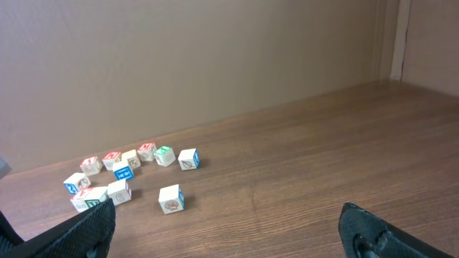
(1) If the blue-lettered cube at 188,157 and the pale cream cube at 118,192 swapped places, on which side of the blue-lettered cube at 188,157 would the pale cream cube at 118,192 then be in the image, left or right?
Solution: Right
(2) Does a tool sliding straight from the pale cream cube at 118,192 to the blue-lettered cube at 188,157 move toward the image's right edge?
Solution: Yes
